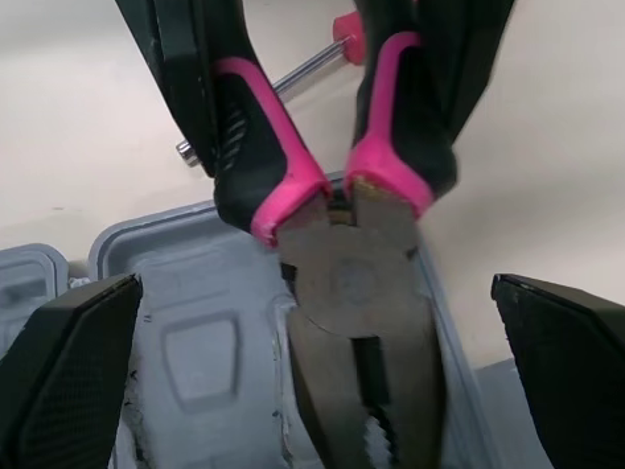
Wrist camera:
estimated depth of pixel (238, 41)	10.7 cm.
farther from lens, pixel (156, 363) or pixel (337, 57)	Pixel (337, 57).
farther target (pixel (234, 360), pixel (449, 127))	Pixel (234, 360).
